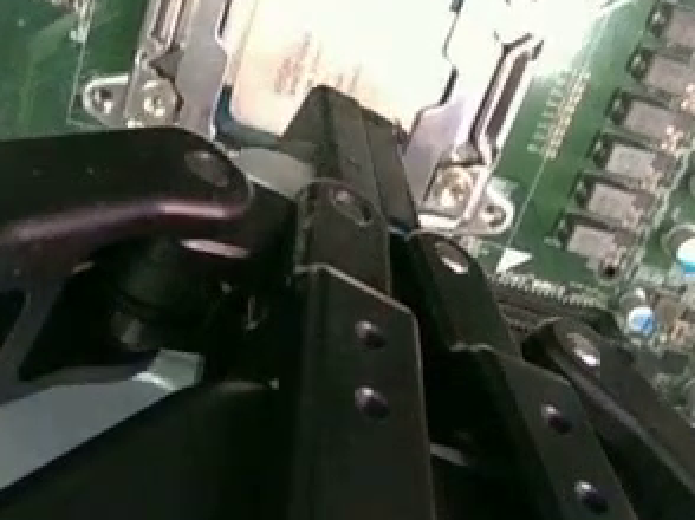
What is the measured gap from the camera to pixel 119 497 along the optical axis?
0.073 m

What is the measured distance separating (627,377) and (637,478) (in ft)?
0.057

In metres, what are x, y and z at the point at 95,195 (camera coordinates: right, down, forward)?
(-0.027, -0.007, 0.097)

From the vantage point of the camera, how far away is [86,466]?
0.075 m

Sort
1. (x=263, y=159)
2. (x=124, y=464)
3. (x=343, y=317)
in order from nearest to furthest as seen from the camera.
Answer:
(x=124, y=464) < (x=343, y=317) < (x=263, y=159)

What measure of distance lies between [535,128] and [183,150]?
0.390 ft

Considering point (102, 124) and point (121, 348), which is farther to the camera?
point (102, 124)

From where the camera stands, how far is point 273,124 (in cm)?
20.5

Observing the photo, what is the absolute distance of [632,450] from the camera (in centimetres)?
11.3

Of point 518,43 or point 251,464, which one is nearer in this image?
point 251,464

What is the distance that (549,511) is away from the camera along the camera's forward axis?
86mm

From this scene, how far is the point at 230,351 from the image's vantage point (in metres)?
0.115

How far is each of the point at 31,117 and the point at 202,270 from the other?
121 millimetres

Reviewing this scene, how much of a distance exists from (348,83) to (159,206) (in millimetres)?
107

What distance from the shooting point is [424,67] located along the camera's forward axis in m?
0.202

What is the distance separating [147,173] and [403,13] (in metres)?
0.104

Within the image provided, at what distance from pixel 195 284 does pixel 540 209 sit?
0.131m

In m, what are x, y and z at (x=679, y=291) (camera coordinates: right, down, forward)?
(0.081, 0.007, 0.236)

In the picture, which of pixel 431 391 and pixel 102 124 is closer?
pixel 431 391

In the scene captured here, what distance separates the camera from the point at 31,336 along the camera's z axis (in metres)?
0.100

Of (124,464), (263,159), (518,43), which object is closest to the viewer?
(124,464)

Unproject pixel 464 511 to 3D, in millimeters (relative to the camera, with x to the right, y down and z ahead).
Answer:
(11, 24, 92)

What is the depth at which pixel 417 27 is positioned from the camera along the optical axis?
197 mm
